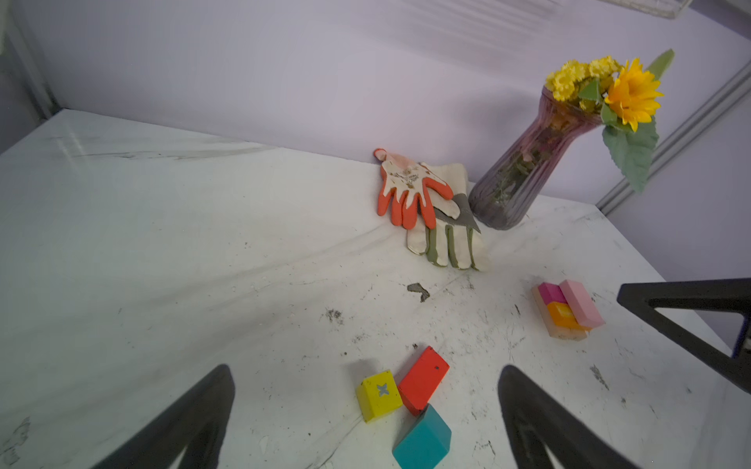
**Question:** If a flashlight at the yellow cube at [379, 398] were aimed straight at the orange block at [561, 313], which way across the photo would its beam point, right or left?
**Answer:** Right.

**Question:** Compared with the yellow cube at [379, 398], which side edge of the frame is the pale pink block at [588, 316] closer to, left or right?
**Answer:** Right.

